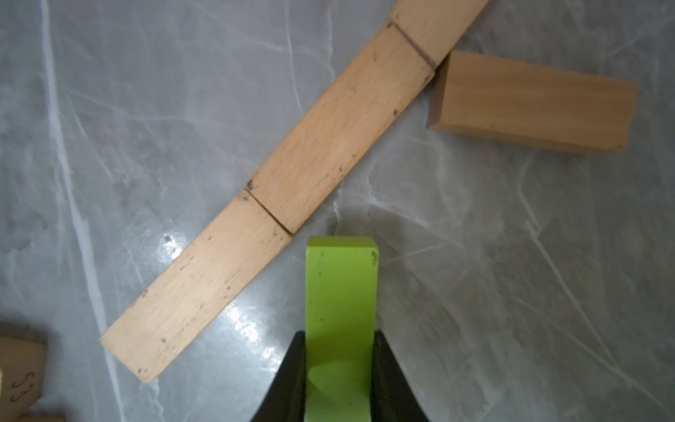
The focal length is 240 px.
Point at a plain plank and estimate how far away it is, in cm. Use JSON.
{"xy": [244, 238], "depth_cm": 8.6}
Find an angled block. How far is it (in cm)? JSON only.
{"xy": [387, 74], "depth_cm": 8.4}
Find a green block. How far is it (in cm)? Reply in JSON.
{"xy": [343, 258], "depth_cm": 8.0}
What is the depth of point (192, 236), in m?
0.099
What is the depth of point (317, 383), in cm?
8.5
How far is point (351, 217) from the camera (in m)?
0.102
